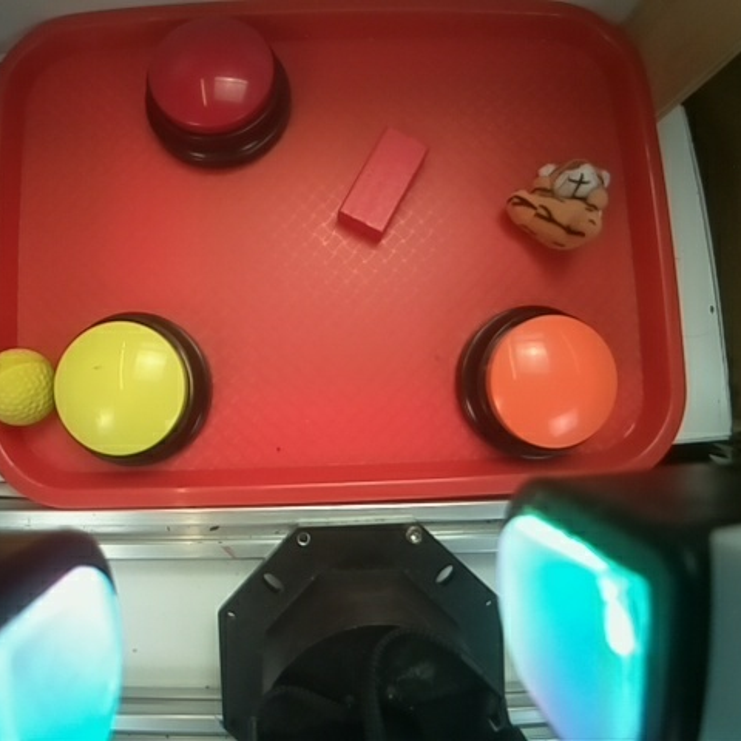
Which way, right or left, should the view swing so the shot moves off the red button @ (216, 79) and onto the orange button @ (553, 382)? Right.
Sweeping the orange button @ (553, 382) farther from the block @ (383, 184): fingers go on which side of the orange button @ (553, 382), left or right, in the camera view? Left.
